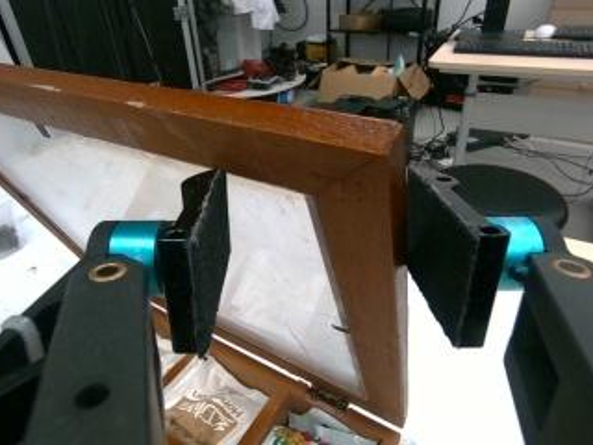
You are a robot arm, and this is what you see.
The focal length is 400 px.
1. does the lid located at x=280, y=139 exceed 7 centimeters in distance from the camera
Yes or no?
yes
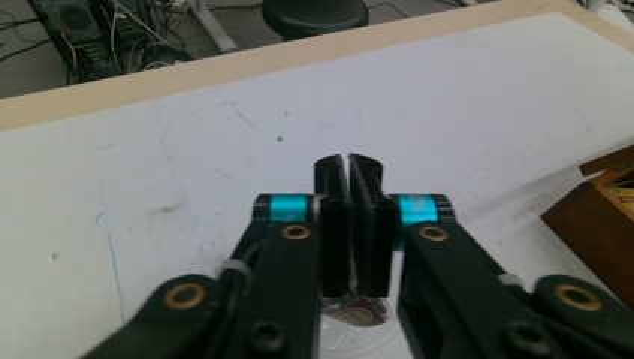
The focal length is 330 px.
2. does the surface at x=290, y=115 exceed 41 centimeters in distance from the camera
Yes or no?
no
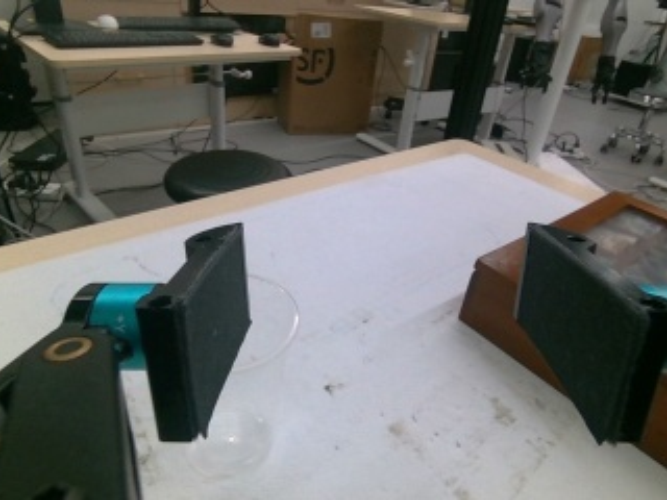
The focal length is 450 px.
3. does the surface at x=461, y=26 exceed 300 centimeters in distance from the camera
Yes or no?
no
